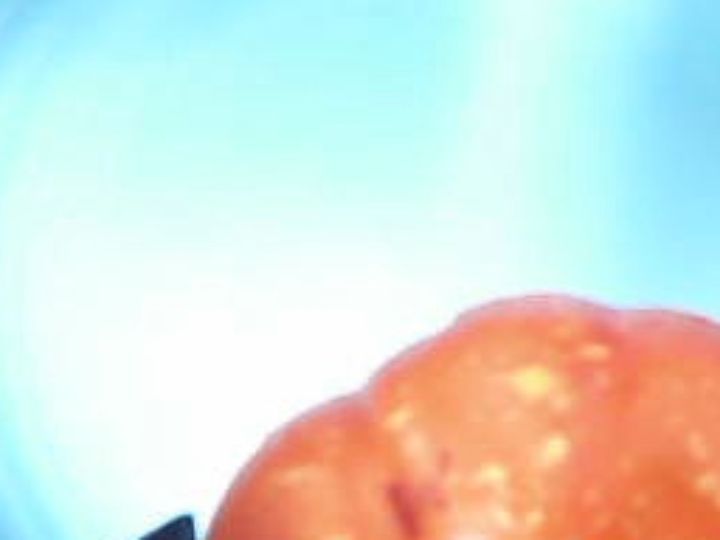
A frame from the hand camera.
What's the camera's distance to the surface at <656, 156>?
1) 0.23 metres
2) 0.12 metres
1

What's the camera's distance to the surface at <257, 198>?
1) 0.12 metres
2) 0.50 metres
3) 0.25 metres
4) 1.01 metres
3

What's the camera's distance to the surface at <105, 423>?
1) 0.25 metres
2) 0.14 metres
1

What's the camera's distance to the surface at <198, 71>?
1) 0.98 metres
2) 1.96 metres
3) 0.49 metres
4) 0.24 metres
4

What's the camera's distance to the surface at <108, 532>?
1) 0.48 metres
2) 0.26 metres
2

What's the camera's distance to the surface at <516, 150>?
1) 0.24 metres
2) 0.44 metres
1

